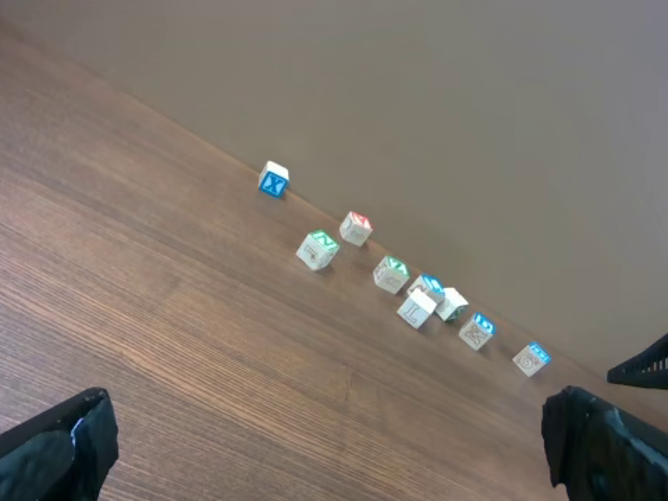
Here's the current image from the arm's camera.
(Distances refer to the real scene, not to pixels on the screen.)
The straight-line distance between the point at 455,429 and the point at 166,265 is 291 mm.
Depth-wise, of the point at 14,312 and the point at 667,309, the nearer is the point at 14,312.
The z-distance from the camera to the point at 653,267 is 618 mm.
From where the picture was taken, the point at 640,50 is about 502 mm away.
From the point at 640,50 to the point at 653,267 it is 293 mm.
